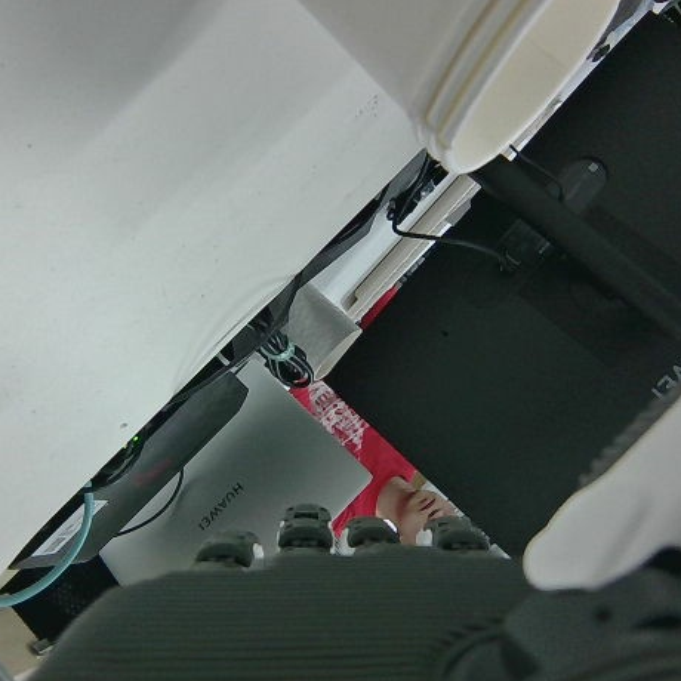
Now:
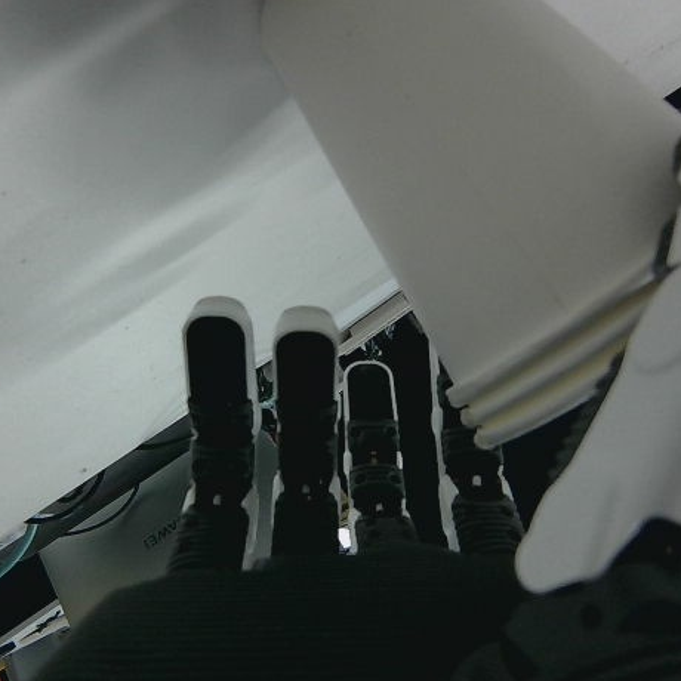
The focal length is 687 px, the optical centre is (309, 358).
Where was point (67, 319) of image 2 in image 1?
[79, 221]
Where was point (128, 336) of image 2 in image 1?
[137, 251]
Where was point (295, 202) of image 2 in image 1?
[260, 93]
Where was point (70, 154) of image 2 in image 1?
[53, 24]
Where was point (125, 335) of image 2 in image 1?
[134, 248]
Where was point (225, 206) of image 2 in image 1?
[197, 93]
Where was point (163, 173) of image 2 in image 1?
[136, 51]
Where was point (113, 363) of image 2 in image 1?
[129, 283]
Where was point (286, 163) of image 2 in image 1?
[242, 45]
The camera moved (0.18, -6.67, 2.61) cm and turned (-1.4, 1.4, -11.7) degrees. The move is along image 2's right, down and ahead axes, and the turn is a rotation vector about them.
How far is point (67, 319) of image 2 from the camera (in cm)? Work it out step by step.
In image 1: (79, 221)
Lens distortion: small
With the camera's turn undone = (79, 221) rotated by (1.4, -1.4, 11.7) degrees = (94, 156)
Shift in y = 156 − 319 = -163 px
Pixels from centre = 156 − 358 = -202 px
Depth = (focal length × move down − pixels from centre × move ahead) / shift = (687 × (-6.67) − (-202) × 2.61) / (-163) = (-4582.29 − (-527.22)) / (-163) = -4055.07 / (-163) = 24.9 cm
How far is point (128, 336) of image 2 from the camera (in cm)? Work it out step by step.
In image 1: (137, 251)
Lens distortion: small
With the camera's turn undone = (137, 251) rotated by (1.4, -1.4, 11.7) degrees = (146, 198)
Shift in y = 198 − 336 = -138 px
Pixels from centre = 198 − 358 = -160 px
Depth = (focal length × move down − pixels from centre × move ahead) / shift = (687 × (-6.67) − (-160) × 2.61) / (-138) = (-4582.29 − (-417.6)) / (-138) = -4164.69 / (-138) = 30.2 cm
